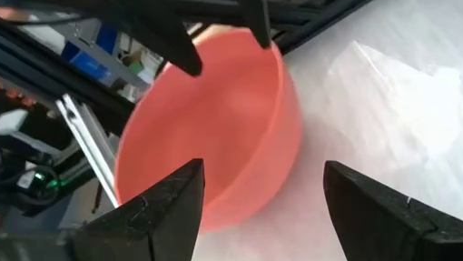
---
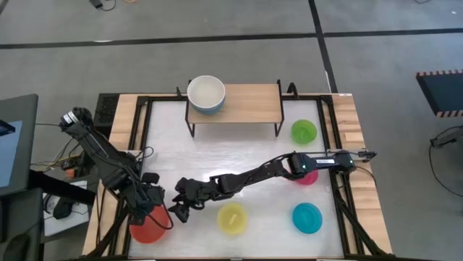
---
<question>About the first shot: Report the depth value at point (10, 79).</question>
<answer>~268 millimeters</answer>
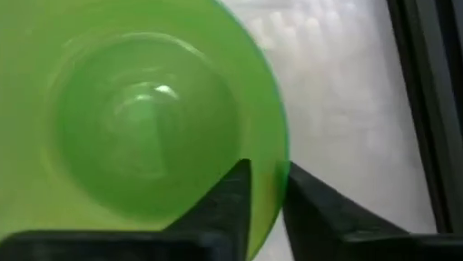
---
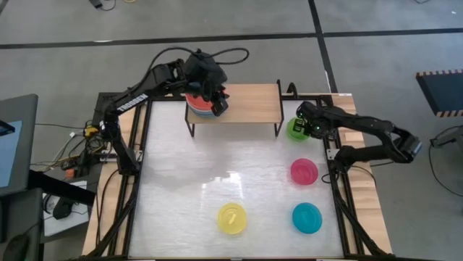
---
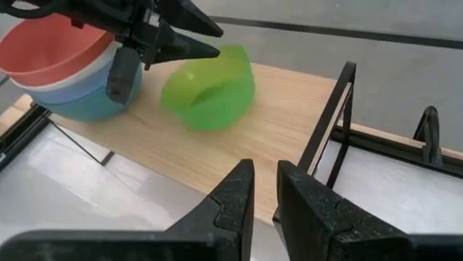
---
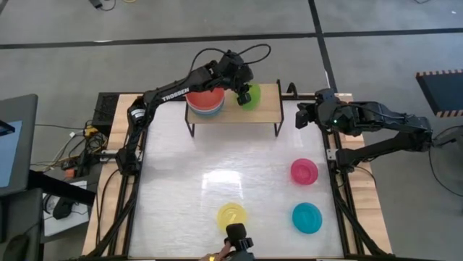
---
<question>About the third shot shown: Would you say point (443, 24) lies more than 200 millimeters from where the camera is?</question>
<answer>nope</answer>
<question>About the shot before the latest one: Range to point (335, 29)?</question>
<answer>~2002 millimeters</answer>
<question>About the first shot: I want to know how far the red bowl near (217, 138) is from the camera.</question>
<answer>~262 millimeters</answer>
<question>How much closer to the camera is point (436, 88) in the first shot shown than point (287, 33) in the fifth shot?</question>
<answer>1909 millimeters</answer>
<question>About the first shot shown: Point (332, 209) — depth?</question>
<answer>~98 millimeters</answer>
